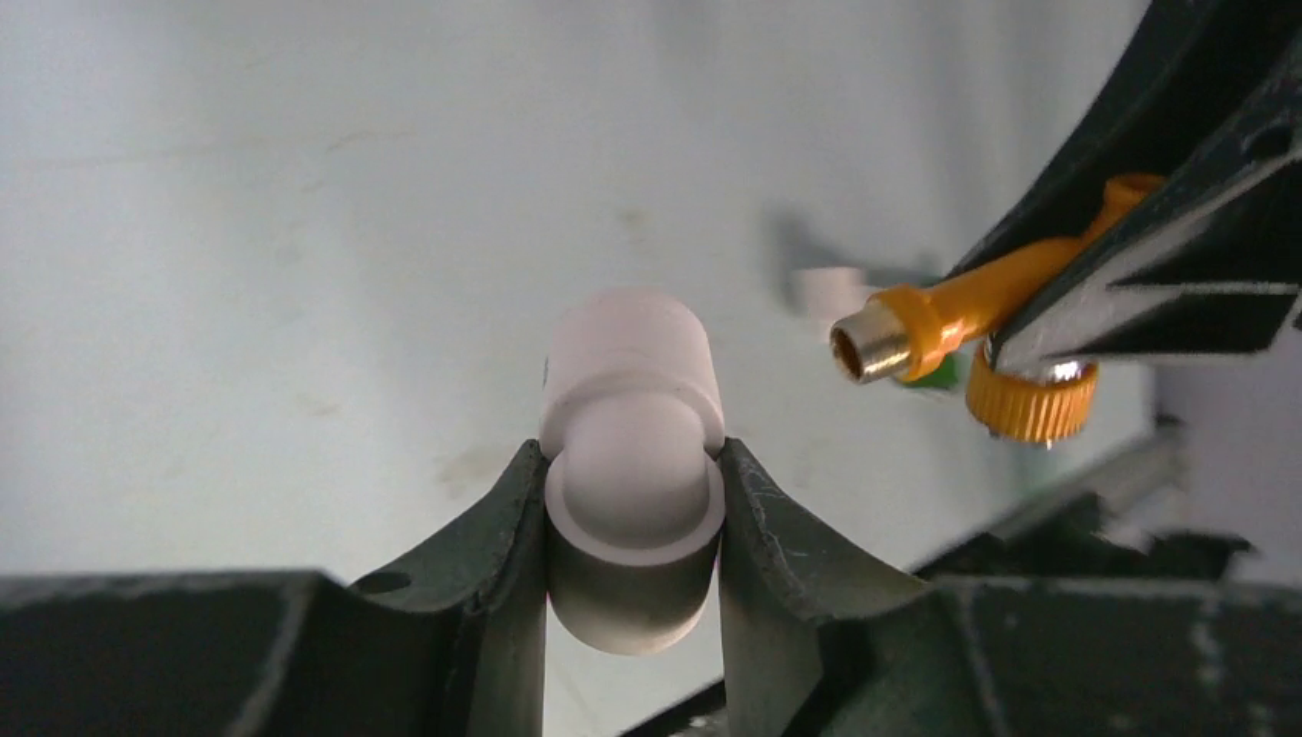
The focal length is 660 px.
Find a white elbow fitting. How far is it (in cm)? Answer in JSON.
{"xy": [630, 436], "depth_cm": 11.4}
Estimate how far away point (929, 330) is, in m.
0.18
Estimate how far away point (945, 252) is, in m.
0.49
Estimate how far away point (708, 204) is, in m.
0.36
